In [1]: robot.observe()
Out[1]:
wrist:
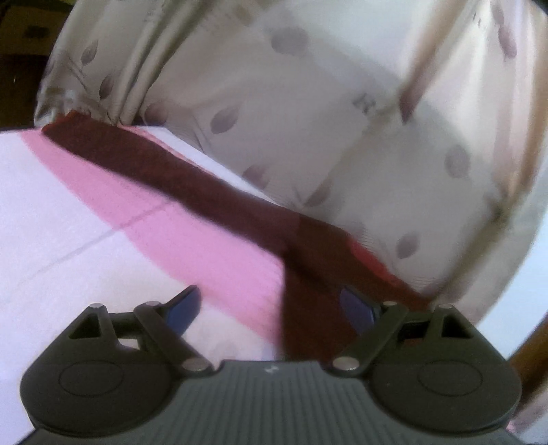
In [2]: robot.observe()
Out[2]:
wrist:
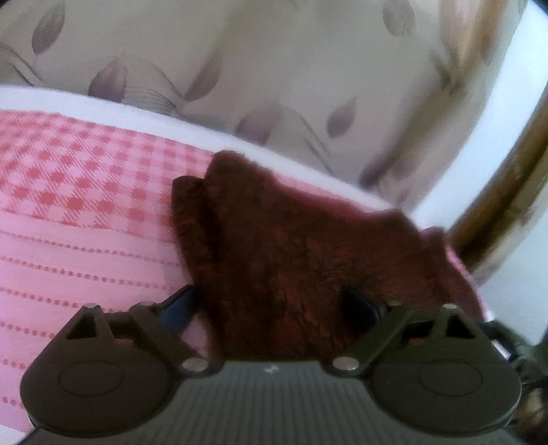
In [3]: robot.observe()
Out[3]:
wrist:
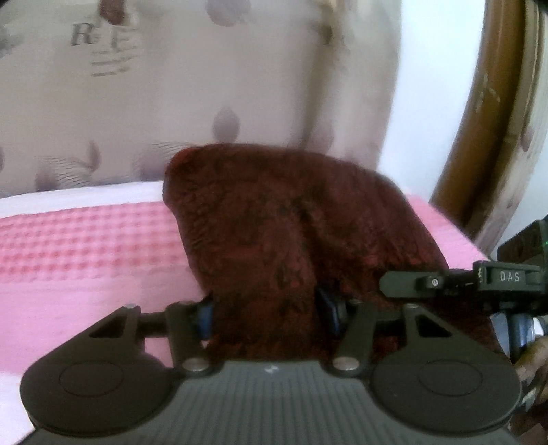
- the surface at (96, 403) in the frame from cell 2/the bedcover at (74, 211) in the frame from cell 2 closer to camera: The surface at (96, 403) in the frame from cell 2
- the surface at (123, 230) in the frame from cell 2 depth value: 160mm
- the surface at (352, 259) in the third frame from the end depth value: 497mm
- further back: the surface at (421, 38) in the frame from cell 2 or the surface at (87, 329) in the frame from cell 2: The surface at (421, 38) in the frame from cell 2
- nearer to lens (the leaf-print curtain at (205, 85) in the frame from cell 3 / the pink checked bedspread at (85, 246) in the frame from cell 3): The pink checked bedspread
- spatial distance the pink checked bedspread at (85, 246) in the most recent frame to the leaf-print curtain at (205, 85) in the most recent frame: 334mm
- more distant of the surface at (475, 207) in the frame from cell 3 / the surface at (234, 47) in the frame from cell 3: The surface at (475, 207) in the frame from cell 3
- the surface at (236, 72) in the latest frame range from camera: 399mm
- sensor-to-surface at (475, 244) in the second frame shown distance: 1117mm
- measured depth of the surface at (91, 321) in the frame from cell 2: 77mm
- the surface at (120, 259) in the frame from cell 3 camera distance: 292mm
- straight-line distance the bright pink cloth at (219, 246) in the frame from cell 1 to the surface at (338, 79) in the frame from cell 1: 423mm
